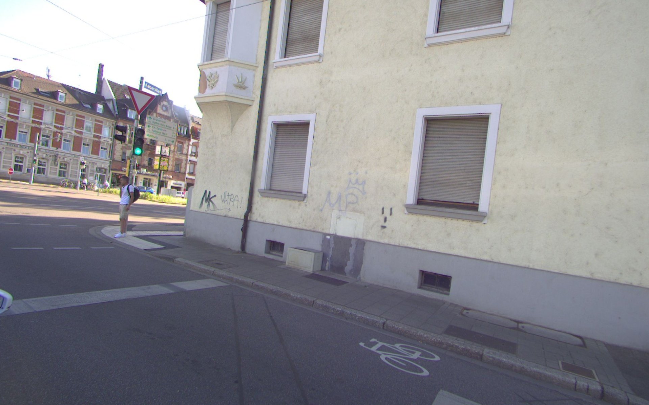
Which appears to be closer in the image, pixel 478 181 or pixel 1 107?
pixel 478 181

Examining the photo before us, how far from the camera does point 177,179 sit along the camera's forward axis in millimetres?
65140

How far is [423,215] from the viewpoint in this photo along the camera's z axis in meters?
6.59

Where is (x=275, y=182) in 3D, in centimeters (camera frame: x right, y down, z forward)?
(-131, -50, 891)

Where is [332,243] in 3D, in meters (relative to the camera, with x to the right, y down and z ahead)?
(0.17, 0.91, 7.64)

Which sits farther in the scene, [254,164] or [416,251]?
[254,164]

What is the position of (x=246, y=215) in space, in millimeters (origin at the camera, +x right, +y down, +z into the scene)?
(-2093, 342, 8911)

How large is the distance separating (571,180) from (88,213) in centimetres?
1727

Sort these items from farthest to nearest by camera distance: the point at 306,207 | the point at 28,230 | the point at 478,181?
the point at 28,230, the point at 306,207, the point at 478,181

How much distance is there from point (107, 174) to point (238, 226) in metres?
56.1

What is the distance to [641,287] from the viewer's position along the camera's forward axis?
4859mm

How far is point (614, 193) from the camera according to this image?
16.9 feet

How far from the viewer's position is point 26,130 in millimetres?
45739

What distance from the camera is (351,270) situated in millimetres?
7313

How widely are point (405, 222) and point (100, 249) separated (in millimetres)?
6956

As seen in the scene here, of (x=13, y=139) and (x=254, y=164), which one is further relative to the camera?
(x=13, y=139)

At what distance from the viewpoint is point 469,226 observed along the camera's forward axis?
20.3ft

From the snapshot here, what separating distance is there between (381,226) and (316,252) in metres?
1.59

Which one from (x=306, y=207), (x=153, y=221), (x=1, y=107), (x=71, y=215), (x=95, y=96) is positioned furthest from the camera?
(x=95, y=96)

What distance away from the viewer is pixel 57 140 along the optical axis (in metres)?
48.6

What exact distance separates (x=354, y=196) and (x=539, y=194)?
3498mm

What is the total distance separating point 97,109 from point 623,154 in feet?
209

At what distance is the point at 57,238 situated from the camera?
834 centimetres
